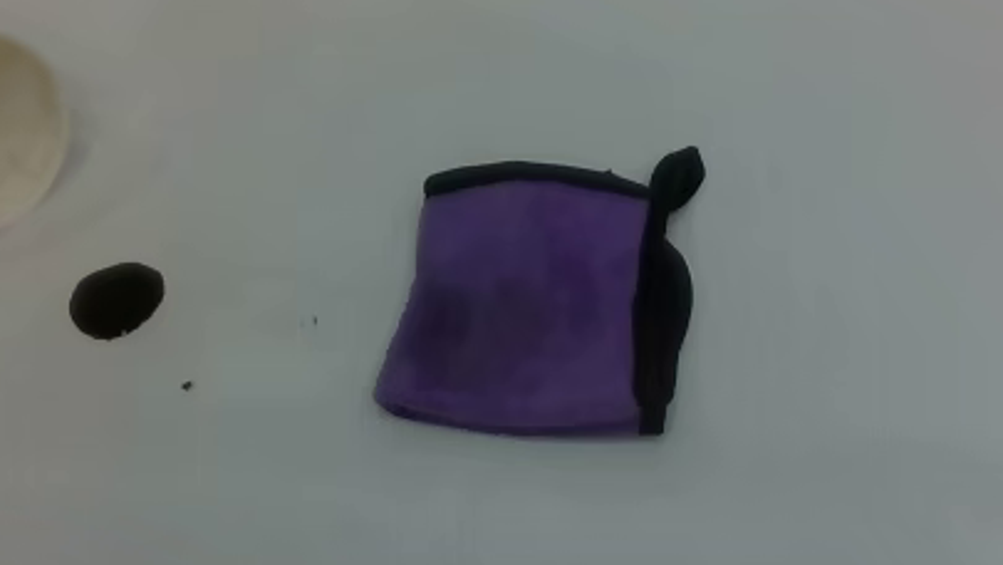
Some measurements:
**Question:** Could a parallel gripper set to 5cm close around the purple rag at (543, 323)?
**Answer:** no

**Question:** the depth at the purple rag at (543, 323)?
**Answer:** 58.5cm

